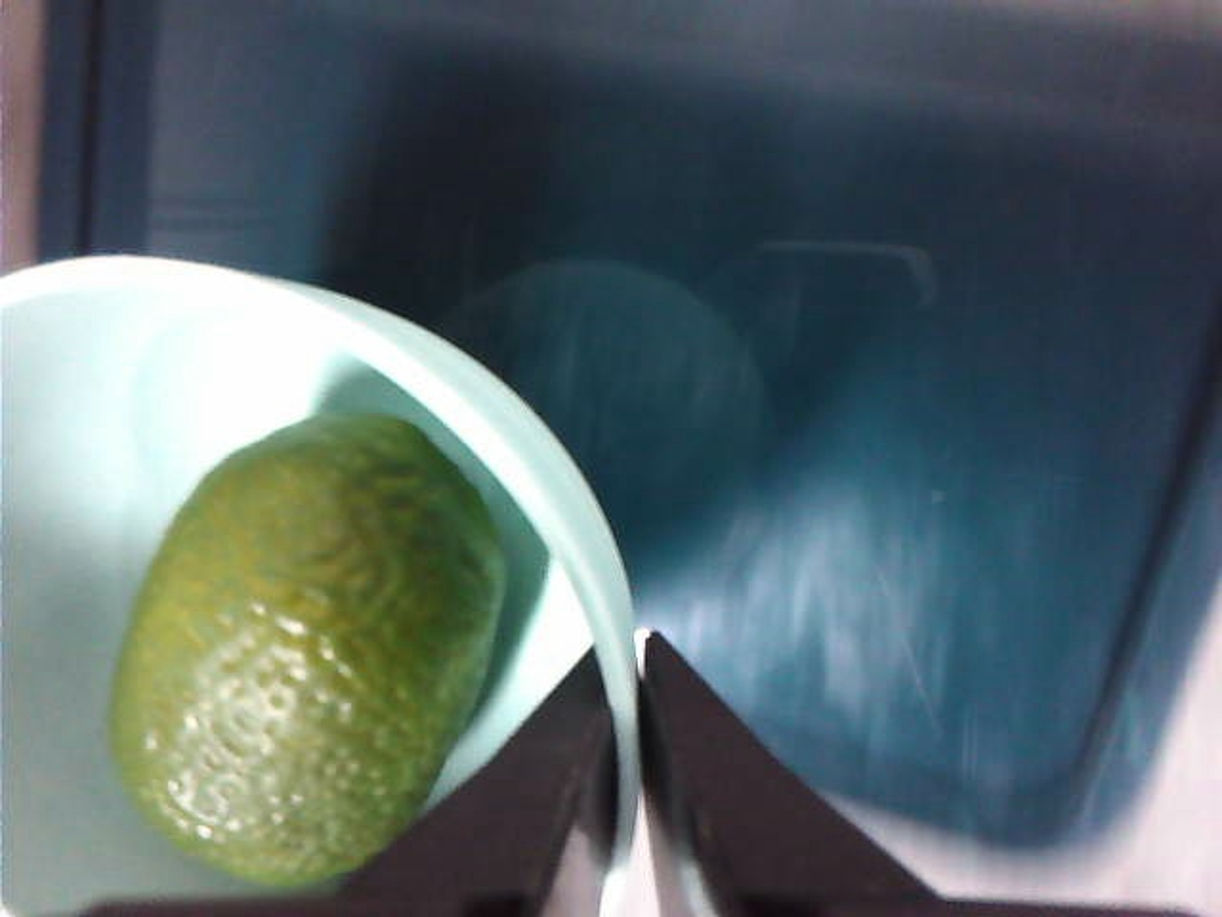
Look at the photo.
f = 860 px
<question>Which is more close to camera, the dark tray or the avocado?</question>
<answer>The avocado.</answer>
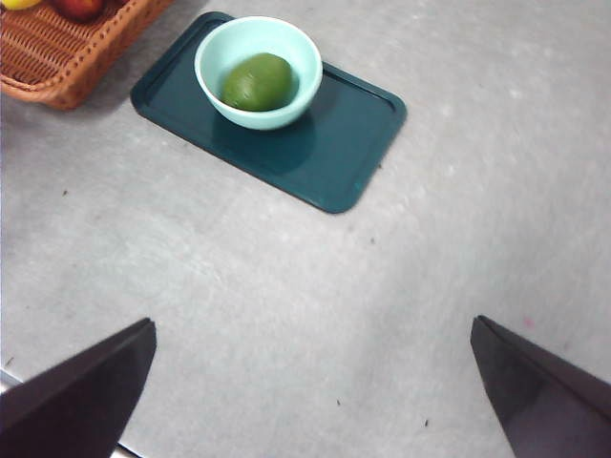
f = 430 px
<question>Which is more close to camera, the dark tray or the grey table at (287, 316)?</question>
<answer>The grey table.</answer>
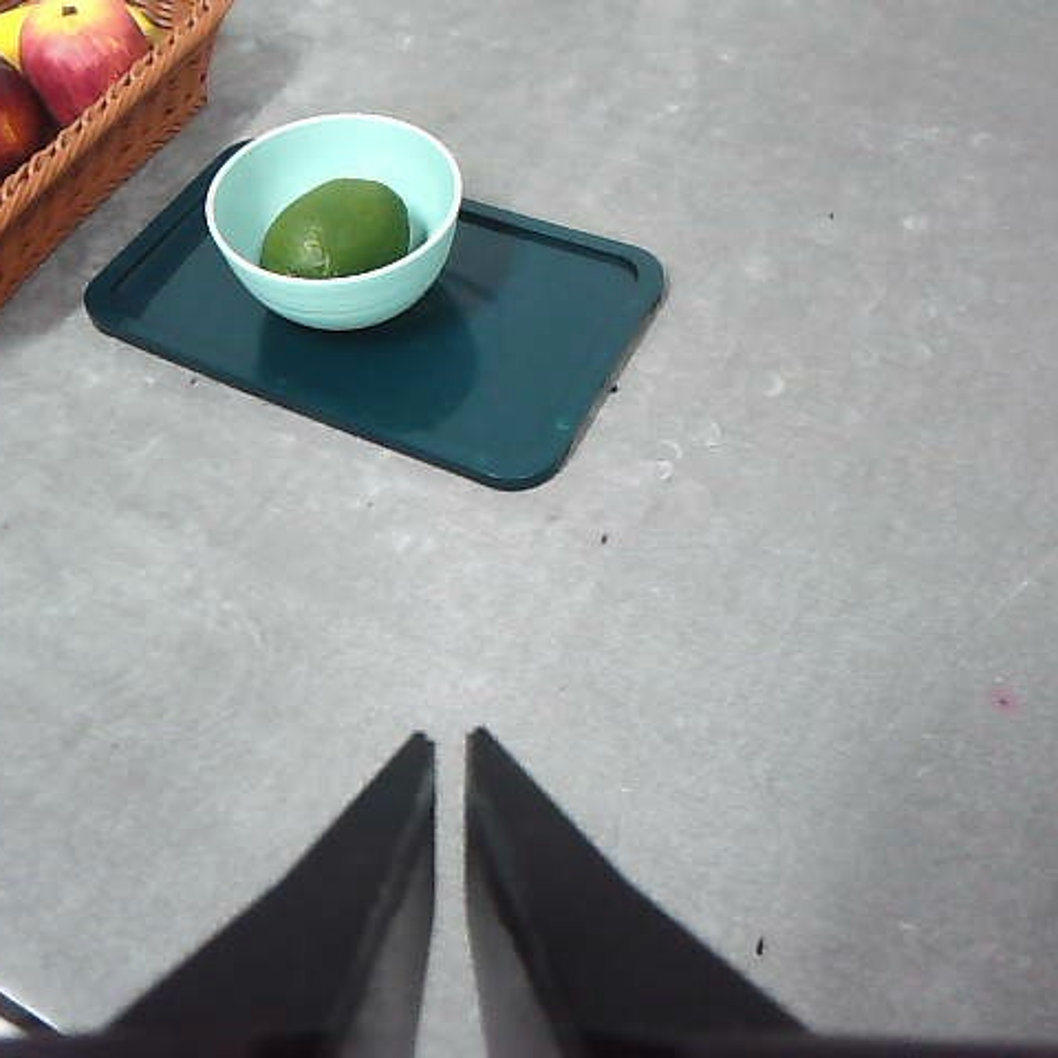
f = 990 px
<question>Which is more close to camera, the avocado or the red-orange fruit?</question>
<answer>The avocado.</answer>
